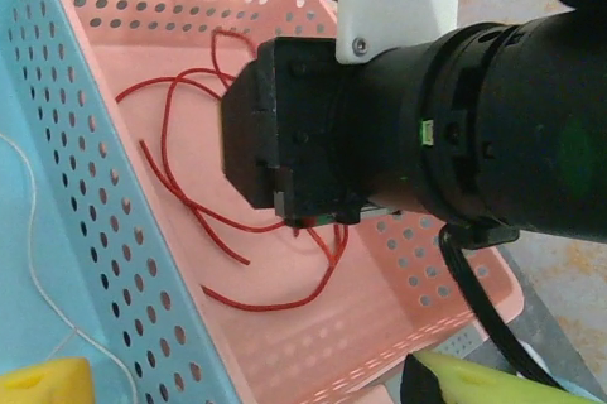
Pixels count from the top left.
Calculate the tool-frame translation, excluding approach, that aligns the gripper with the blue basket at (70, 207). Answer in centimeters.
left 9.3 centimeters; down 4.7 centimeters
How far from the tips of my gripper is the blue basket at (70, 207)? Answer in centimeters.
19.1 centimeters
